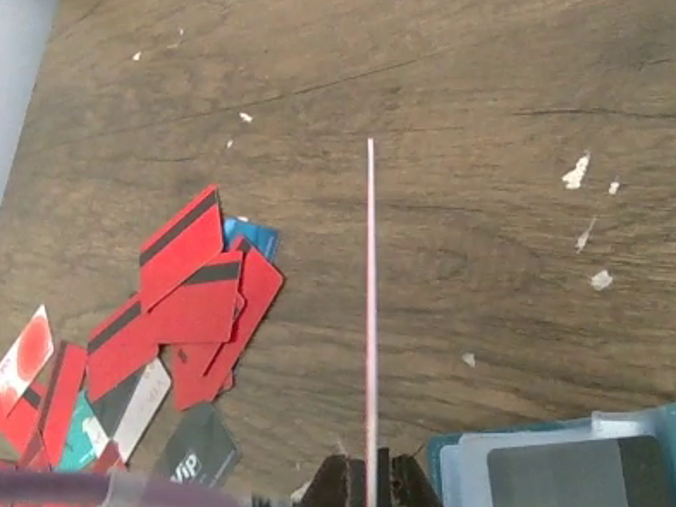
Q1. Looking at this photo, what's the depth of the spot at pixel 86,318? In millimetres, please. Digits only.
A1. 512

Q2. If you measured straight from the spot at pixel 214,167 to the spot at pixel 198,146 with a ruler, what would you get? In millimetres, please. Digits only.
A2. 29

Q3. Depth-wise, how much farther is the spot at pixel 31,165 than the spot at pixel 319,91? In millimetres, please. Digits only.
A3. 275

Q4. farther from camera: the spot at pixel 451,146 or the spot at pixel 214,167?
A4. spot at pixel 214,167

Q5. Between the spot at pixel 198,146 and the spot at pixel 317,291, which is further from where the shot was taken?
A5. spot at pixel 198,146

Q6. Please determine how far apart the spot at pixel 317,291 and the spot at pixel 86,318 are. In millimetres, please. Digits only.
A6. 243

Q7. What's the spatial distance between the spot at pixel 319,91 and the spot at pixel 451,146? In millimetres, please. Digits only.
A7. 109

